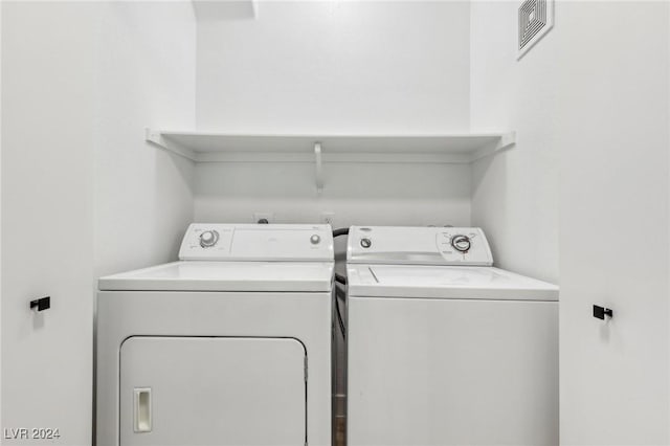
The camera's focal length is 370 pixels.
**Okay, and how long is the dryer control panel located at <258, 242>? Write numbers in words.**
sixty-five centimetres

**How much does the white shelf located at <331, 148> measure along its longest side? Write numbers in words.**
one hundred sixty-nine centimetres

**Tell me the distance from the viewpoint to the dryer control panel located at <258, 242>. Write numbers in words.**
one hundred sixty-one centimetres

